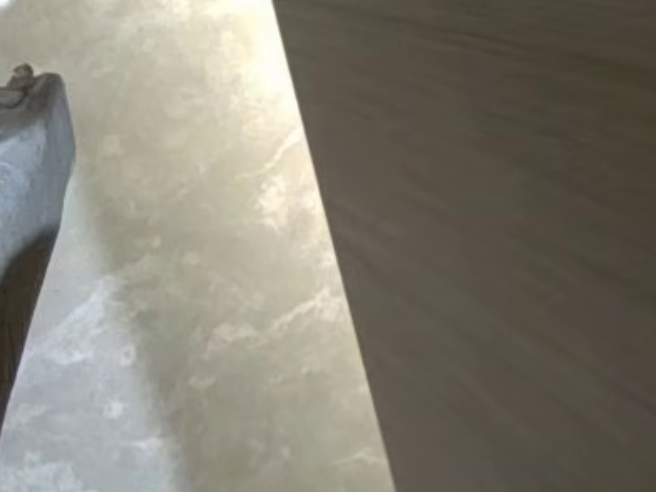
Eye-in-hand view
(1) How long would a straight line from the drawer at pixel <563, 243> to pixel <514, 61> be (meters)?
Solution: 0.042 m
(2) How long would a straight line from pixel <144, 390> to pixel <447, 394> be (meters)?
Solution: 0.317 m
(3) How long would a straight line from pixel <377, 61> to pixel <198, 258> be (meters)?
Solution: 0.333 m
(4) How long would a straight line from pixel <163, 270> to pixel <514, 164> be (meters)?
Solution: 0.395 m
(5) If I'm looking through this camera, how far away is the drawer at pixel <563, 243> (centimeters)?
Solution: 23.4 cm
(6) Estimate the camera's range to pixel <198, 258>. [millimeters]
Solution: 617 mm
